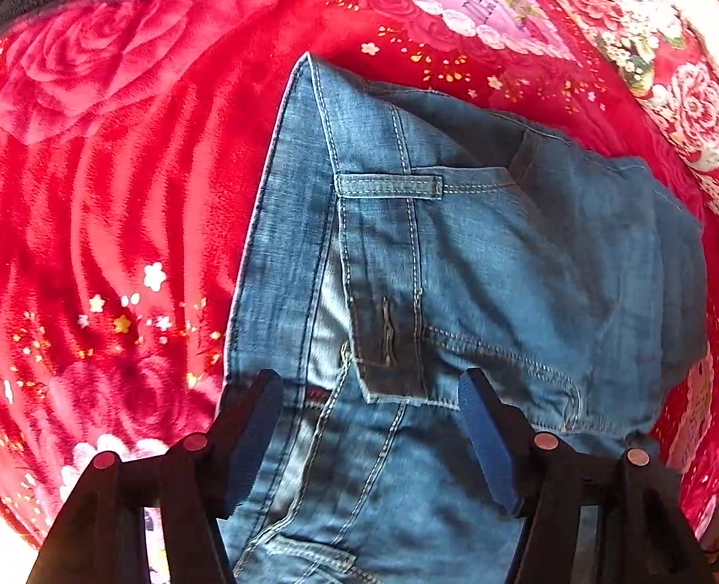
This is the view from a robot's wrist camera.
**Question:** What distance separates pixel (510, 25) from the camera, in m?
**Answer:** Approximately 0.233 metres.

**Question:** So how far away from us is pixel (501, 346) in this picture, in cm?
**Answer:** Approximately 17.8 centimetres.

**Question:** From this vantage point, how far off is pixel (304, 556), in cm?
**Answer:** Approximately 13.5 centimetres.

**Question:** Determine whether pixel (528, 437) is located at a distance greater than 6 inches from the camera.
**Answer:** No.

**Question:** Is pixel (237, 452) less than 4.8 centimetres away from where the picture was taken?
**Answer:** No.

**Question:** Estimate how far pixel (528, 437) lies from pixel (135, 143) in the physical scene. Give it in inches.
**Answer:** Approximately 8.8 inches.

